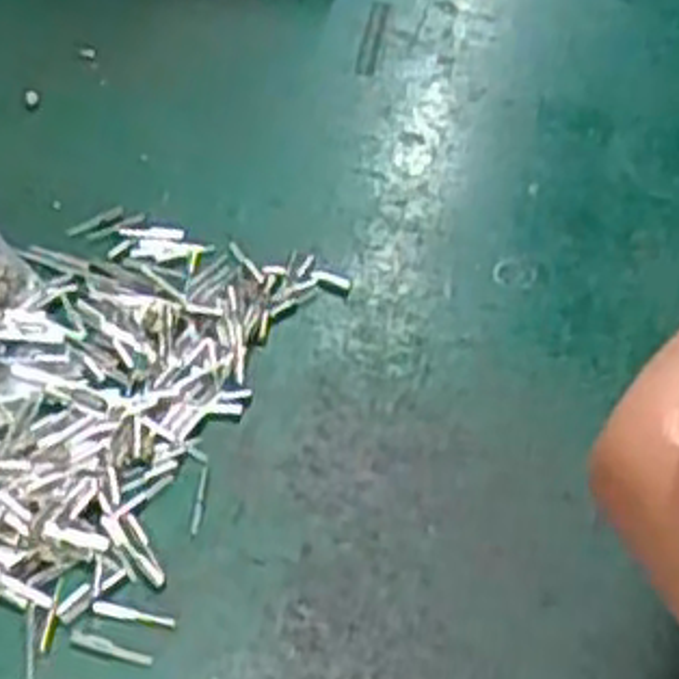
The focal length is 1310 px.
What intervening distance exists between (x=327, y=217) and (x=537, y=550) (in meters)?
0.080

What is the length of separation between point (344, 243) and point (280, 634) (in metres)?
0.085

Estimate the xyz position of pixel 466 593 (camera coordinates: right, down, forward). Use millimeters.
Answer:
(19, 38, 204)

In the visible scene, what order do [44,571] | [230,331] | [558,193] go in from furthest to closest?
[558,193]
[230,331]
[44,571]

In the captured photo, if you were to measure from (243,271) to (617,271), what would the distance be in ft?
0.236

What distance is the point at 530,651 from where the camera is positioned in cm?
19.8

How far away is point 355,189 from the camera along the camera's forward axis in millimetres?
264

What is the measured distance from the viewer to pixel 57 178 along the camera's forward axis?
25.6 cm

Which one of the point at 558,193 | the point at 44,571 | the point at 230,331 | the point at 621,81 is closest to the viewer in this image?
the point at 44,571

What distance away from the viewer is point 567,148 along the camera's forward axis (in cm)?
28.0

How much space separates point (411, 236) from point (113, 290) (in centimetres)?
6.0

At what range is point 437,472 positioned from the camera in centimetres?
21.9

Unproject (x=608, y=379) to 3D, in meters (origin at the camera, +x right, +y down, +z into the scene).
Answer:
(0.047, 0.007, 0.237)

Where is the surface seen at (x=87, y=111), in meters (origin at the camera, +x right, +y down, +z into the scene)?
(-0.053, -0.048, 0.271)

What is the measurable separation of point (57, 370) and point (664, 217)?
126 mm

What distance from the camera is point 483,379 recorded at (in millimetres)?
234

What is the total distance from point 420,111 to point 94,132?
0.232ft

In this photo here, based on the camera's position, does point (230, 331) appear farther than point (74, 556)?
Yes

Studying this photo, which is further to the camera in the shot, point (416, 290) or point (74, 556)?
point (416, 290)

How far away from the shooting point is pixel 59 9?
11.61 inches

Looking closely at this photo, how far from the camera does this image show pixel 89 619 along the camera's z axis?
192 mm

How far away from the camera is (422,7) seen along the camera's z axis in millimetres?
310
